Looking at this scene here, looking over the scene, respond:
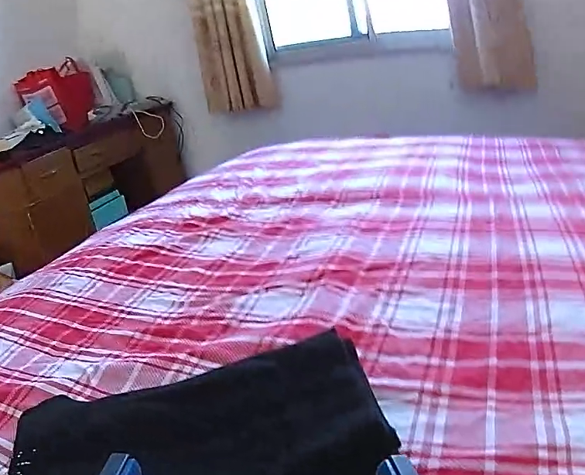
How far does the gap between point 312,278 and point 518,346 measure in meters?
0.261

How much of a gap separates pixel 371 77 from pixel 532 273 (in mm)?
1870

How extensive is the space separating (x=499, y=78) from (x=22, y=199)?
6.616ft

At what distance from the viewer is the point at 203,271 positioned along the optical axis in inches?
25.25

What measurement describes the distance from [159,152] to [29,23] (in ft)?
3.737

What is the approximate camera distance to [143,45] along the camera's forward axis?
8.244ft

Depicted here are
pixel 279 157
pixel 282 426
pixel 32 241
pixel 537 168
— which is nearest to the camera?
pixel 282 426

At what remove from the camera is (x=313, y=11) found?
2.236m

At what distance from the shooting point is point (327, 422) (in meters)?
0.276

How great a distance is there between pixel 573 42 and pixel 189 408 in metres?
2.195

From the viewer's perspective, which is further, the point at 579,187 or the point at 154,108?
the point at 154,108

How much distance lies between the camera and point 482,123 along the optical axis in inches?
80.29

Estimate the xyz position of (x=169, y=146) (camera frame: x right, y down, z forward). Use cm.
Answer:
(-66.0, -51.5, 252.3)

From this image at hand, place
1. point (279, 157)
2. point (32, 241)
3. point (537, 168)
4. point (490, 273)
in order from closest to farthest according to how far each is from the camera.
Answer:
point (490, 273) → point (537, 168) → point (279, 157) → point (32, 241)

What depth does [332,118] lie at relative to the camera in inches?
91.56

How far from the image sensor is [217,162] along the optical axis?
8.589ft

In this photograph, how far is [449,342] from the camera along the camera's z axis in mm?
407

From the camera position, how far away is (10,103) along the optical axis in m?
2.137

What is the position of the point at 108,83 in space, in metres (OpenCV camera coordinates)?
(-1.023, -0.930, 2.515)

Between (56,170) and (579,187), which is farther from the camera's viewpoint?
(56,170)

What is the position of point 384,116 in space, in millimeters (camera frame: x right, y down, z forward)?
(444, -594, 2223)

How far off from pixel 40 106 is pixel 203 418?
229.5cm

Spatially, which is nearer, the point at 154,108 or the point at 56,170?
the point at 56,170
